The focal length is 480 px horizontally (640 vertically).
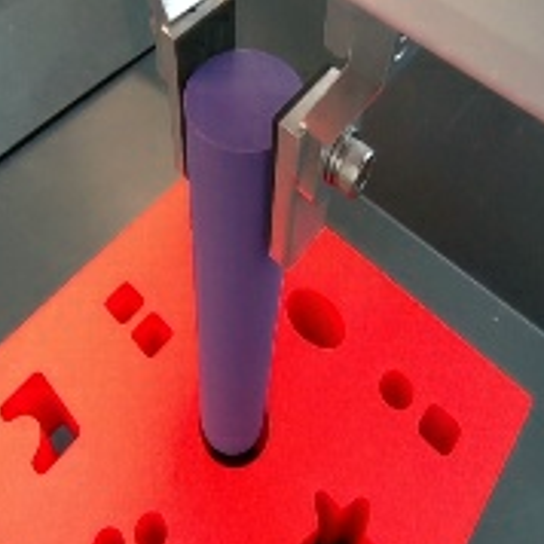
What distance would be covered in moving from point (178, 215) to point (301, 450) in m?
0.139

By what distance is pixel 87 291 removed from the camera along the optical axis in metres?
0.273

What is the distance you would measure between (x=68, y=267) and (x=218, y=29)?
0.250m

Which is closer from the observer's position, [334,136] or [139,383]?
[334,136]

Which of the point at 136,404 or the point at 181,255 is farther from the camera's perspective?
the point at 181,255

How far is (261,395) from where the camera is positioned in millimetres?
202

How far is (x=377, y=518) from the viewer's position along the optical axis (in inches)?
8.81

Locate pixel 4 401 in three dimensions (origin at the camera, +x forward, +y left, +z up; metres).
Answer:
(0.235, 0.141, -0.051)

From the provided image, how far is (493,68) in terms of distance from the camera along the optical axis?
7.0 centimetres

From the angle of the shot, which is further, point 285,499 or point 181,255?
point 181,255

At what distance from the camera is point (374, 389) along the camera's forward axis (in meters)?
0.256

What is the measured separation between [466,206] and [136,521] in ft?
0.876

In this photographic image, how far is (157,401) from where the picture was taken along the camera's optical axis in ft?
0.795

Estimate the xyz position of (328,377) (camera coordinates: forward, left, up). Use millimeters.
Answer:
(258, -30, -42)

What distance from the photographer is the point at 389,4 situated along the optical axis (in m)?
0.076

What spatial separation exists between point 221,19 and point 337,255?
0.595 ft

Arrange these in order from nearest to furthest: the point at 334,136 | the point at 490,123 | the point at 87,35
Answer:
1. the point at 334,136
2. the point at 490,123
3. the point at 87,35

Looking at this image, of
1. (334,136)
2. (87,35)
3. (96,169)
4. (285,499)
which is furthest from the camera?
(87,35)

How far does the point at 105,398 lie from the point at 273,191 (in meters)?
0.157

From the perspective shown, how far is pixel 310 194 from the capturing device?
115mm

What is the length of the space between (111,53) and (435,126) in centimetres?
30.0

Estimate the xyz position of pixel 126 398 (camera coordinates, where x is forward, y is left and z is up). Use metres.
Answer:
(0.242, 0.076, -0.050)

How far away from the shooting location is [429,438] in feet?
0.874
